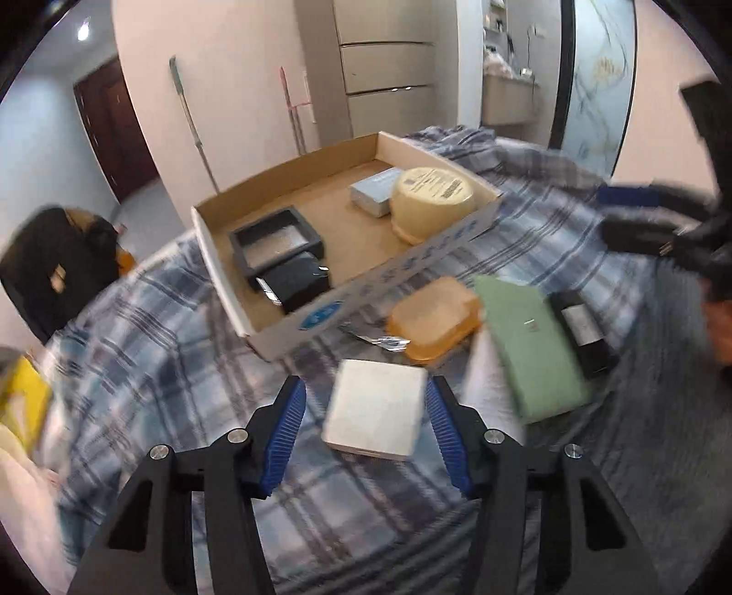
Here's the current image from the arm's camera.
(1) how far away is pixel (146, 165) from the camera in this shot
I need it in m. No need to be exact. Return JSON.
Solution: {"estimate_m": 2.52}
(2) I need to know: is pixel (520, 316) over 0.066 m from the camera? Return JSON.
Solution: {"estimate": true}
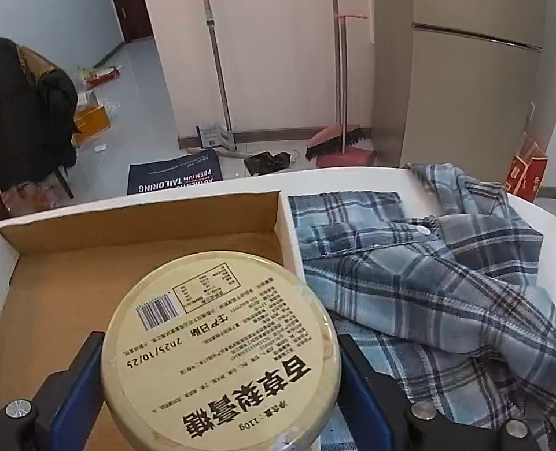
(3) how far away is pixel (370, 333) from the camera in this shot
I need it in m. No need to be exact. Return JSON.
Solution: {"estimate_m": 0.22}
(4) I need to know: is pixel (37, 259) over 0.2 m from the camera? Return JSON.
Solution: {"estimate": true}
